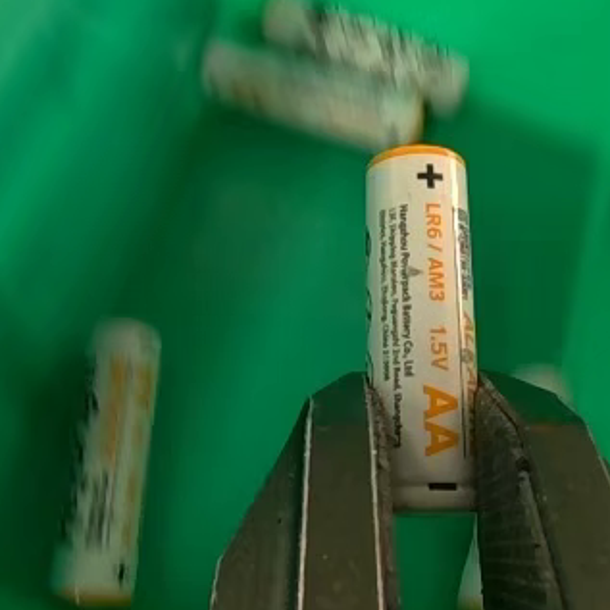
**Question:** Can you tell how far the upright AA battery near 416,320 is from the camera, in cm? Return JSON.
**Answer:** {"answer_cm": 9.4}

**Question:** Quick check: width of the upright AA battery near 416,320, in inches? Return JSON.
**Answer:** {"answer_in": 0.5}

